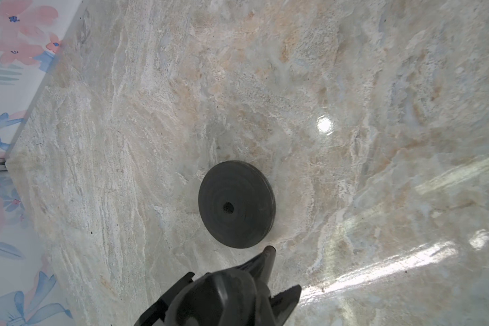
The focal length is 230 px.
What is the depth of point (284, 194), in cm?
29.0
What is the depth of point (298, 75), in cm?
26.3
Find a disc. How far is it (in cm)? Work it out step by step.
Location: (235, 193)
Opposite edges: (236, 161), (236, 247)
Apparent size = 247 − 161 = 86 px
Actual size ≈ 11.2 cm
Distance = focal length × actual size / apparent size = 230 × 11.2 / 86 = 30.0 cm
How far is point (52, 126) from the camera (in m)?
0.493
